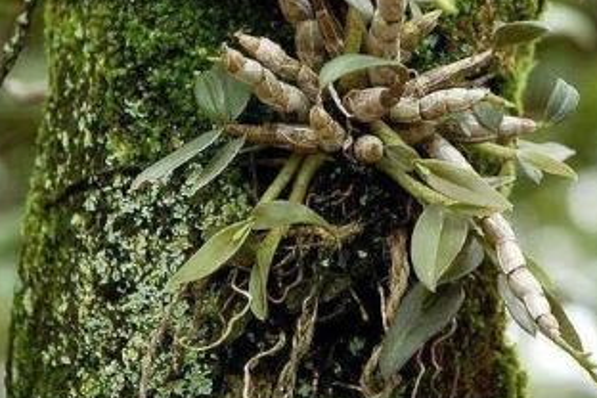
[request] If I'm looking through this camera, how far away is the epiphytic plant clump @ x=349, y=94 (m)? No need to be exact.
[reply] roughly 0.50 m
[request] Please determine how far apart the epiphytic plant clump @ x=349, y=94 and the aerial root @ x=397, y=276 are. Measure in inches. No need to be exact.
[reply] roughly 2 in
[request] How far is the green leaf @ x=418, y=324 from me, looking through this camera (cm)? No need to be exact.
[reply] roughly 49 cm
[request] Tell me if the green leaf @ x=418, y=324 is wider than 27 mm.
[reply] no
